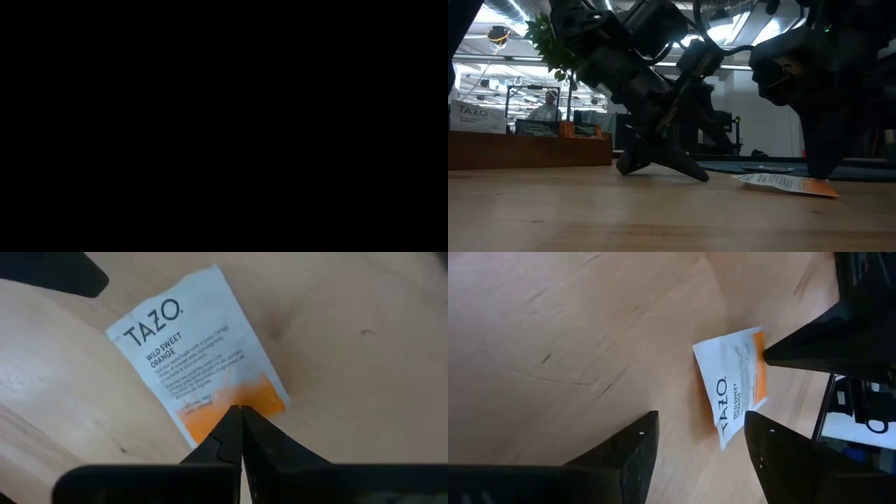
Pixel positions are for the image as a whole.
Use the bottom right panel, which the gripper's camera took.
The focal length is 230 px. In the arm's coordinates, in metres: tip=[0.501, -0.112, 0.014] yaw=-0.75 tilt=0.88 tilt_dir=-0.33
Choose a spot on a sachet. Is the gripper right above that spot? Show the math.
Sachet: pixel (731, 381)
Spot straight below the gripper: (678, 417)
Offset right in the picture ≈ 0.039 m
Offset up in the picture ≈ 0.017 m
Picture right, in the arm's axes = (cos(yaw), sin(yaw)) = (cos(-0.75), sin(-0.75)) = (0.732, -0.682)
Picture up, in the arm's axes = (-sin(yaw), cos(yaw)) = (0.682, 0.732)
Move = offset right × picture right + offset up × picture up = 0.039 × (0.732, -0.682) + 0.017 × (0.682, 0.732) = (0.040, -0.014) m
Target = tip + move = (0.501, -0.112) + (0.040, -0.014) = (0.541, -0.126) m
Length of the move = √(0.040² + (-0.014)²) = 0.042 m
Lined up (within 0.02 m)? 0.042 ≥ 0.02, so no
